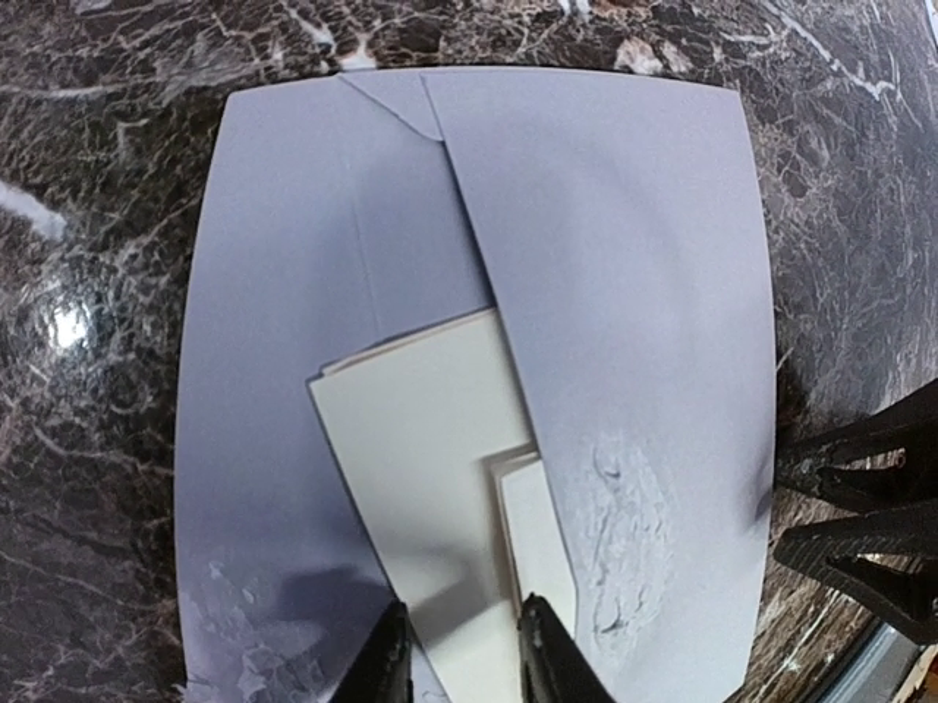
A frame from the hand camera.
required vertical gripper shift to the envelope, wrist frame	up 76 mm
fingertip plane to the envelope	22 mm
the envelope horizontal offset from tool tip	left 15 mm
